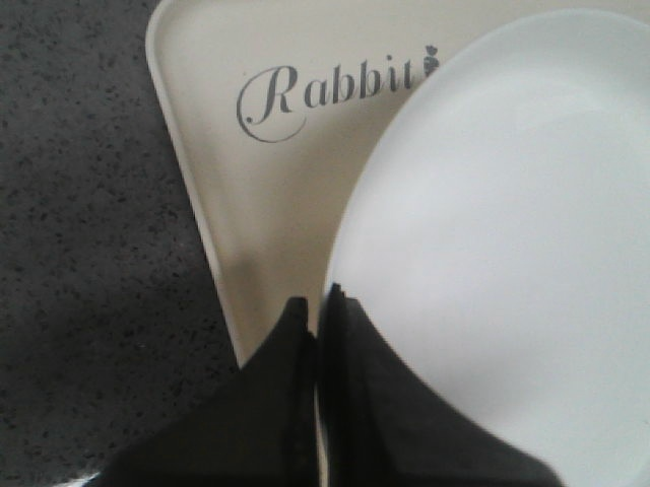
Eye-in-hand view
Prompt: Length of the straight line joining point <73, 307> and point <277, 115> (centimeters)?
Response: 10.3

Prompt: Find the depth of point <4, 430>. Answer in centimeters.
Response: 15.6

Prompt: Tell me if point <73, 307> is farther away than point <277, 115>. (yes/no)
Response: No.

Prompt: distance point <59, 404> and point <4, 430>
Answer in centimeters.
Response: 1.7

Prompt: What is the distance between the camera and point <547, 226> (centimeters)?
Response: 18.1

Prompt: Next, the distance between point <470, 92> and point <116, 176>. Answer in centimeters.
Response: 12.8

Prompt: Does point <116, 176> fall at a range of less than 30 centimeters from the camera? (yes/no)
Response: Yes.

Prompt: From where this photo was taken, how far away is point <470, 92> (centimeters)?
Response: 16.4

